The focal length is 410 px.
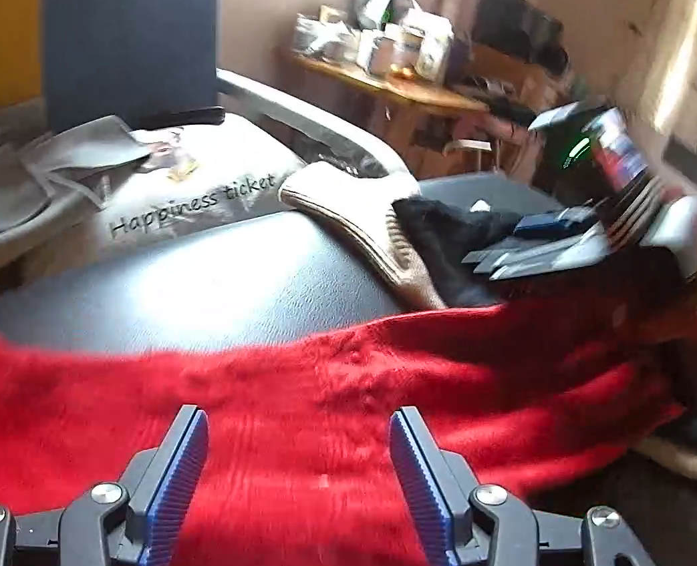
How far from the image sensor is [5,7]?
0.373 m

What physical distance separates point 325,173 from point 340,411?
11.32 inches

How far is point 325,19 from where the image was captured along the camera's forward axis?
1120mm

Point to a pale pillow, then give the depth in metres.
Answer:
(200,186), 0.559 metres

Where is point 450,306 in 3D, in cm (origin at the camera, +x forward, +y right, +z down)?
(29.4, 7.4, 1.6)

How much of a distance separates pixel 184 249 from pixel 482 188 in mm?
448

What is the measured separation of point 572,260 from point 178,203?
492 millimetres

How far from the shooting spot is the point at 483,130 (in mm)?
1350

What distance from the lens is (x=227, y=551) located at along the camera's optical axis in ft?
0.416

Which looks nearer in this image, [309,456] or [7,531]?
[7,531]

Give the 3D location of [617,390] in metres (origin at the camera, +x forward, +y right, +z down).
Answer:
(0.214, 0.172, 0.064)

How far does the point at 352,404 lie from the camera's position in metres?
0.205

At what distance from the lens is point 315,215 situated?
1.238ft

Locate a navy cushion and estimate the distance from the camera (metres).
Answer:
(129,18), 0.560 metres

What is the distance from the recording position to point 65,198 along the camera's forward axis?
1.302ft

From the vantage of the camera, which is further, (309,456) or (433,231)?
(433,231)

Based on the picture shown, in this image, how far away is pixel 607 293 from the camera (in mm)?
214

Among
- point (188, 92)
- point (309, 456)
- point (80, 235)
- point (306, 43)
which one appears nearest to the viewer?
point (309, 456)

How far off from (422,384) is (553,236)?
7.27 inches
